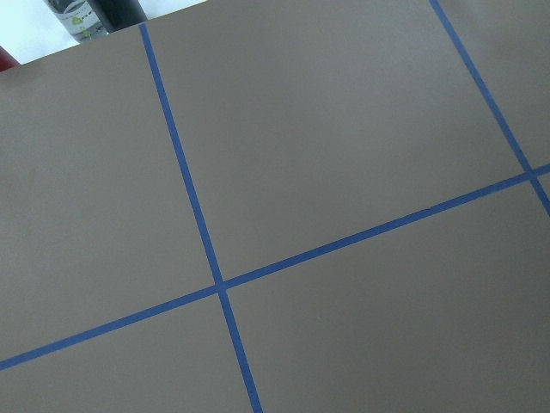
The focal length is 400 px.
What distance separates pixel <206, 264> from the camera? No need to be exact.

about 483 millimetres

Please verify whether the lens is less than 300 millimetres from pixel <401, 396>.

no

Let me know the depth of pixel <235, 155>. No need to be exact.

about 518 millimetres

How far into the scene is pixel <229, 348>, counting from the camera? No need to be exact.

about 457 millimetres

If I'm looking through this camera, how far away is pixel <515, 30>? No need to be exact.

about 538 millimetres

